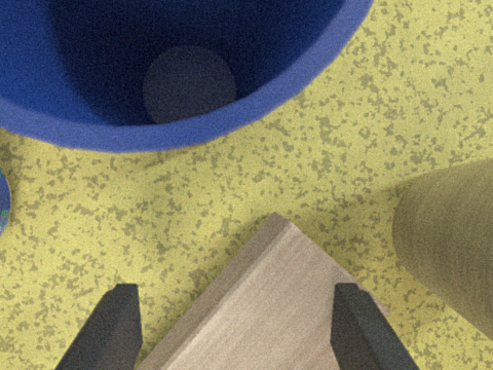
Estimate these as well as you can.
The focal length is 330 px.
Q: Relative to the gripper's current aim, how far over and up or down is the spot at column 448, row 85?
A: Right 10.0 centimeters, then up 7.5 centimeters
Q: how far sideways is the cup near column 492, row 248 from the tool tip
A: Right 7.0 centimeters
Q: The distance from the gripper fingertips to the cup near column 125, row 64 is what?
A: Approximately 9.7 centimeters
Q: The gripper tips — how far from the spot at column 27, row 273?
A: Approximately 10.1 centimeters
Q: Shift needed to aim at the spot at column 484, row 98, excluding any forward motion?
A: Right 11.8 centimeters, then up 6.9 centimeters
